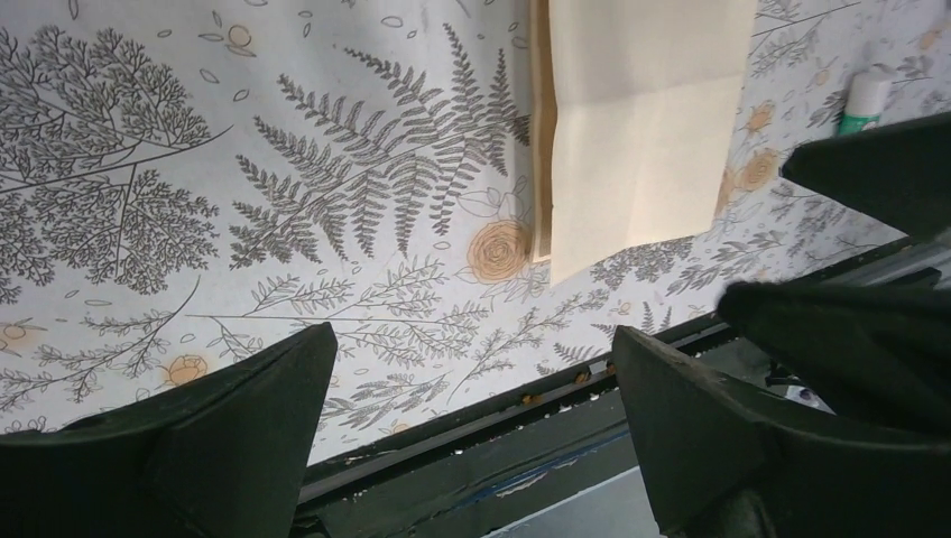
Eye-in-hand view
Tool tip moves 8.8 centimetres along its heading. Still short of the tan sheet at pixel column 648, row 55 afterwards?
[A] Yes [B] No
-> [A] Yes
quick check: the tan sheet at pixel column 648, row 55 left or right of the tool tip
[A] right [B] left
-> [A] right
